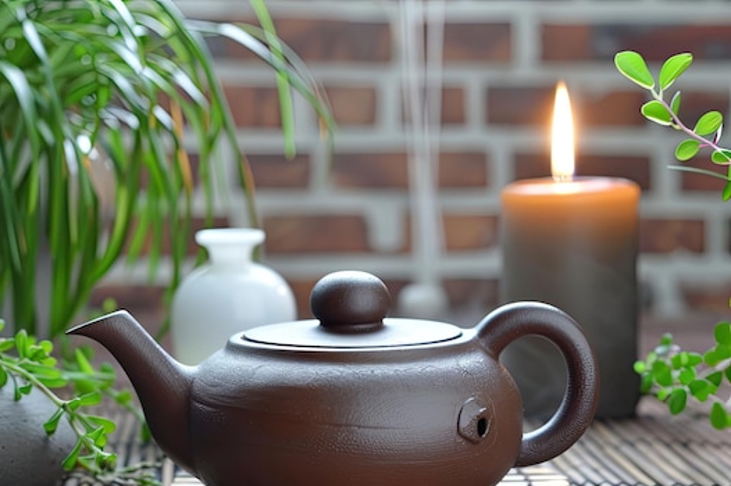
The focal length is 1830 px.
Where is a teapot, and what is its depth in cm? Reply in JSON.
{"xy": [356, 404], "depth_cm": 60.3}
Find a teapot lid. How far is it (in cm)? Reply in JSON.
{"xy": [350, 318], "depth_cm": 62.7}
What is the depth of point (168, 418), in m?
0.63
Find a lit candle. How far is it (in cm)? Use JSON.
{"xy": [574, 272], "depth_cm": 81.9}
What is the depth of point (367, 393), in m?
0.60
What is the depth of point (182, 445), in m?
0.63
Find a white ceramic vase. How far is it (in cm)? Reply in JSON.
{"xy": [227, 295], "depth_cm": 80.6}
